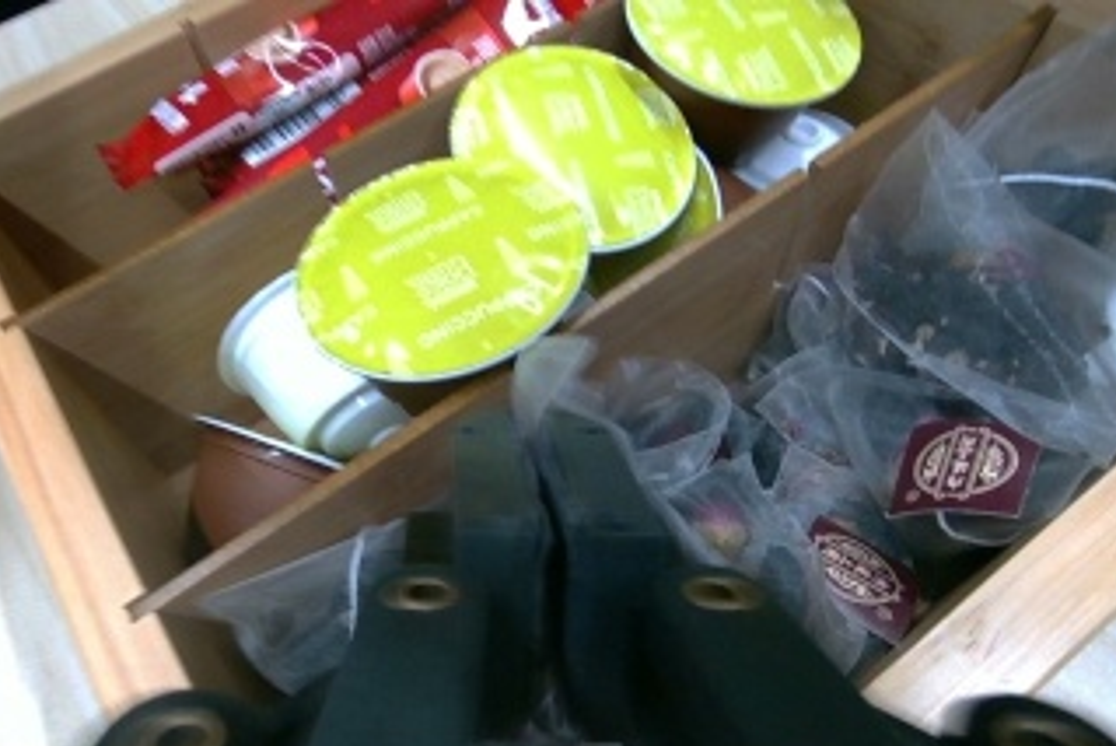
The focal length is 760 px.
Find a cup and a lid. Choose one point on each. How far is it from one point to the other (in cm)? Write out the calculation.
Cup: at (316, 397), depth ≈ 16.2 cm
Lid: at (564, 110), depth ≈ 16.3 cm
Offset in the image plane ≈ 8.1 cm
Depth offset = 16.3 - 16.2 = 0.1 cm
Straight-line distance = √(offset in the image plane² + depth offset²) = √(8.1² + 0.1²) = 8.1 cm
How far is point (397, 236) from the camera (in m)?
0.138
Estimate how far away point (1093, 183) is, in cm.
13.6
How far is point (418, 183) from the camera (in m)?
0.146
